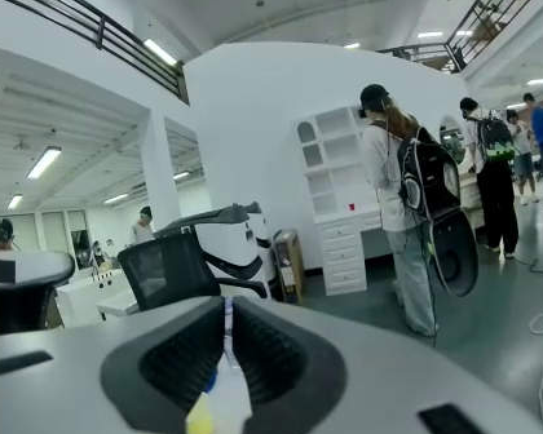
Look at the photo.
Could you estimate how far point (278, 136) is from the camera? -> 90.8in
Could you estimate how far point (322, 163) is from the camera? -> 82.9in
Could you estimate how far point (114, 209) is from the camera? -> 179.8in
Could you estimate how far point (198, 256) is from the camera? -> 43.1in
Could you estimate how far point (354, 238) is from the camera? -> 69.8in
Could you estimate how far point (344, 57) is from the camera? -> 81.0in
